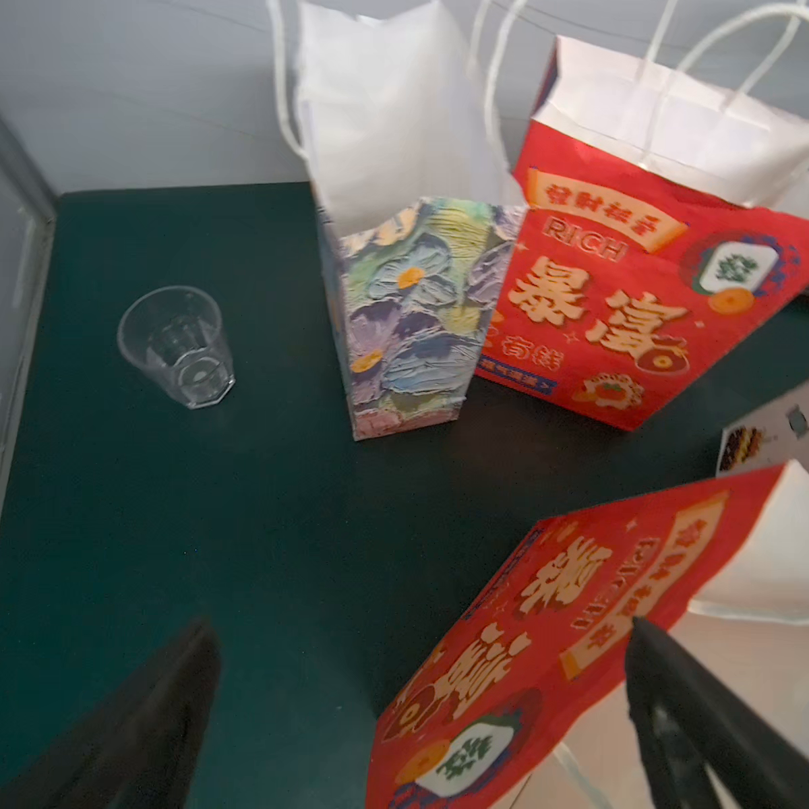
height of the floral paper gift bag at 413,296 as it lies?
about 254mm
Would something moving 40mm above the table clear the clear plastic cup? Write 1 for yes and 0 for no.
0
